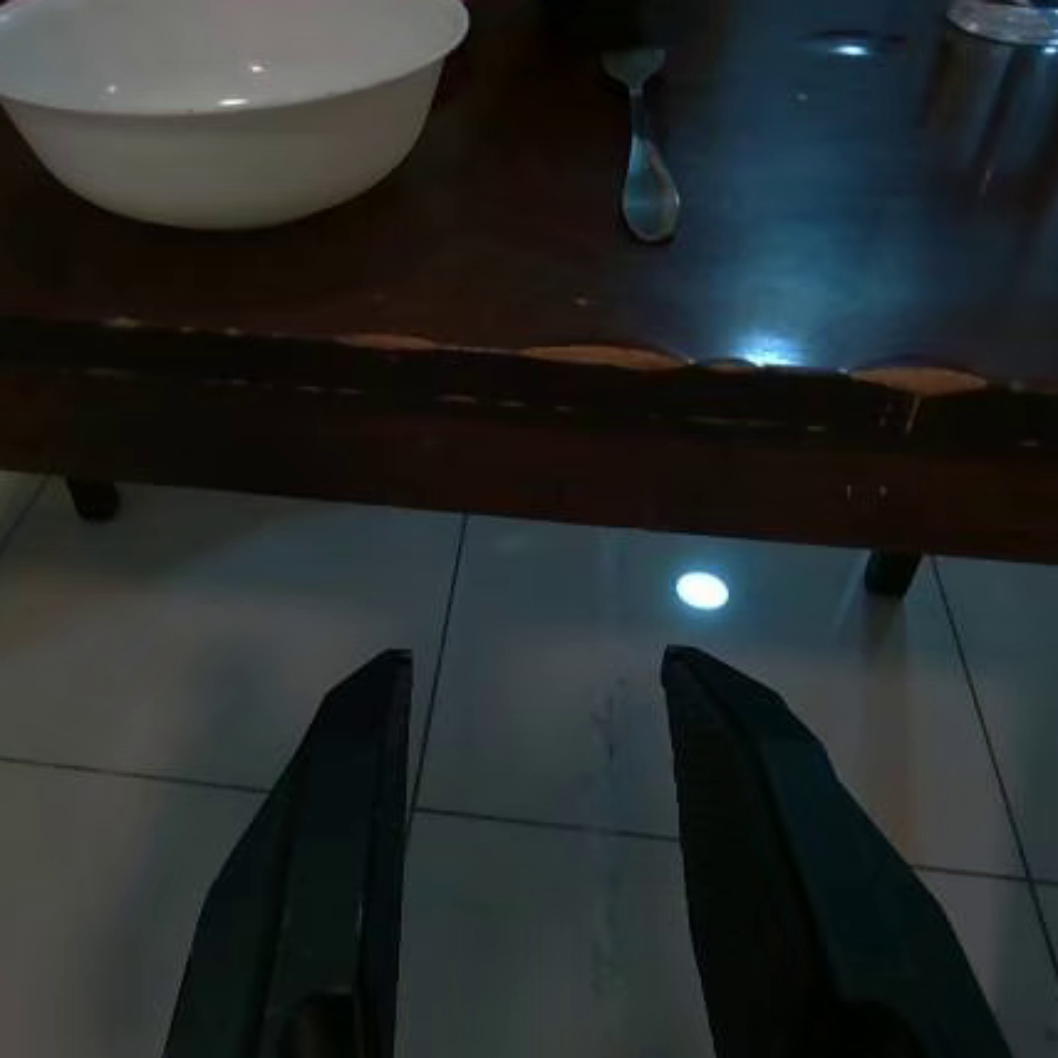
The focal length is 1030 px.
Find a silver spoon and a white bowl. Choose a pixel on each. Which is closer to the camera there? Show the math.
Silver spoon: at (647, 182), depth ≈ 31.0 cm
White bowl: at (174, 63), depth ≈ 35.1 cm
Comparison: 31.0 < 35.1
Answer: silver spoon
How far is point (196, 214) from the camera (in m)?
0.275
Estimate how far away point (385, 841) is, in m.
0.083
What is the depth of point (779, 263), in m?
0.276
